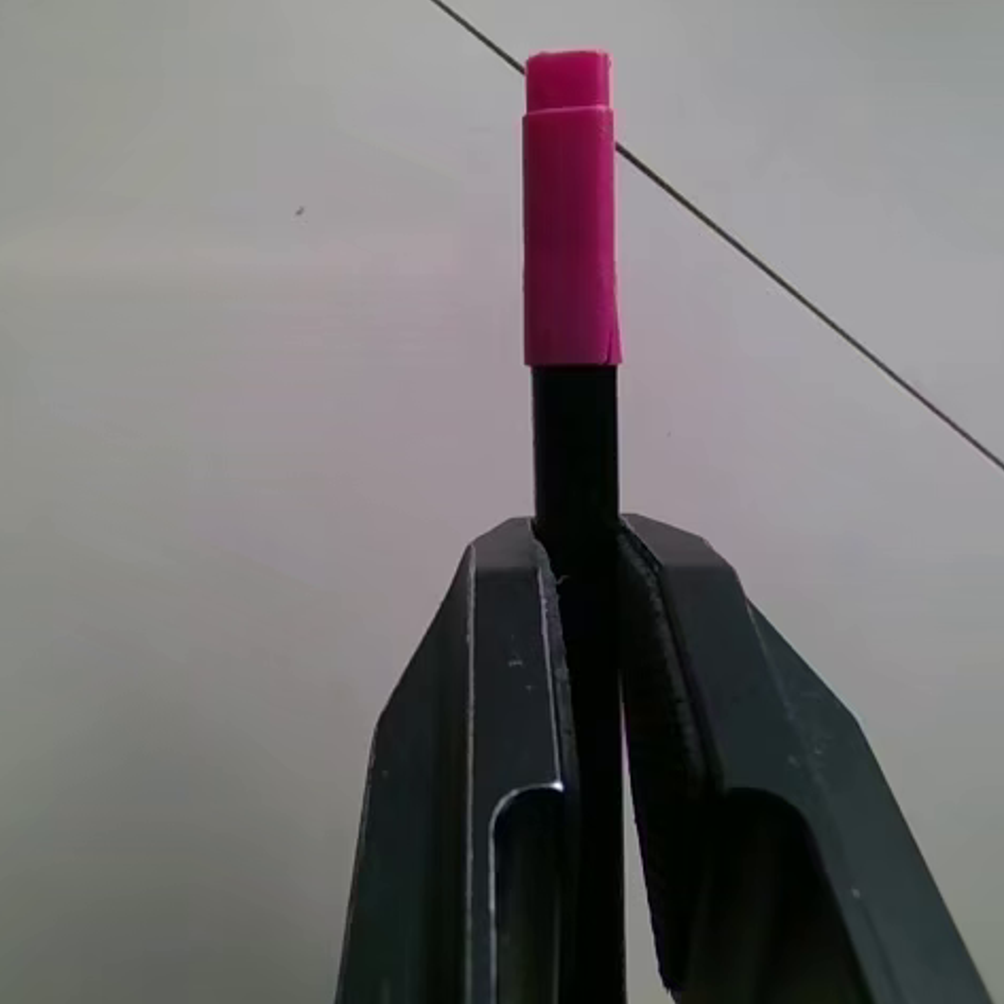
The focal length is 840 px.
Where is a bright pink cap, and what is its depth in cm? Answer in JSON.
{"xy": [567, 213], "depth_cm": 8.6}
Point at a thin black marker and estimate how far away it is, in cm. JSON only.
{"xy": [572, 444], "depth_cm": 8.8}
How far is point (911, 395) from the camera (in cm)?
18.8
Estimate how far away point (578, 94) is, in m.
0.085
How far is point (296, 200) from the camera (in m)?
0.181
